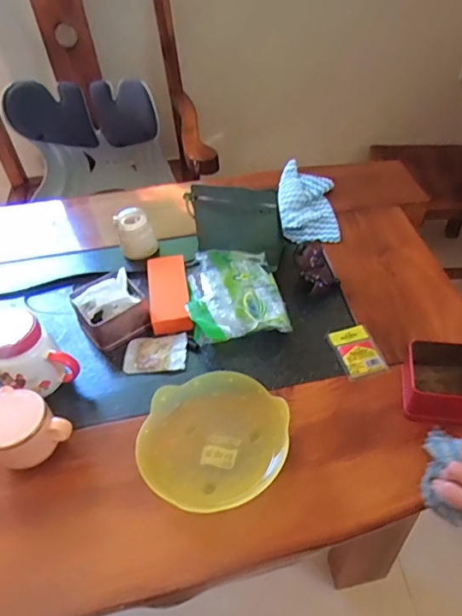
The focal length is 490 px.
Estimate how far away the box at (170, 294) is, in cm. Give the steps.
Edges: (162, 256), (171, 334)
Physical span ~ 13.5 cm
Span in the image = sqrt((171 - 162)**2 + (334 - 256)**2) = 79 px
Depth = focal length * physical span / span in the image = 490 * 13.5 / 79 = 83.7 cm
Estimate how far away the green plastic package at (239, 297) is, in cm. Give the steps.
Edges: (186, 308), (286, 308)
Physical span ~ 16.7 cm
Span in the image = 286 - 186 = 100 px
Depth = focal length * physical span / span in the image = 490 * 16.7 / 100 = 81.8 cm
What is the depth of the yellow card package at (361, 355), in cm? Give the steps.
Edges: (344, 328), (369, 374)
Physical span ~ 8.2 cm
Span in the image = sqrt((369 - 344)**2 + (374 - 328)**2) = 52 px
Depth = focal length * physical span / span in the image = 490 * 8.2 / 52 = 77.3 cm
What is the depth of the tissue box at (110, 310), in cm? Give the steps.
Edges: (90, 281), (125, 344)
Physical span ~ 11.6 cm
Span in the image = sqrt((125 - 90)**2 + (344 - 281)**2) = 72 px
Depth = focal length * physical span / span in the image = 490 * 11.6 / 72 = 78.9 cm
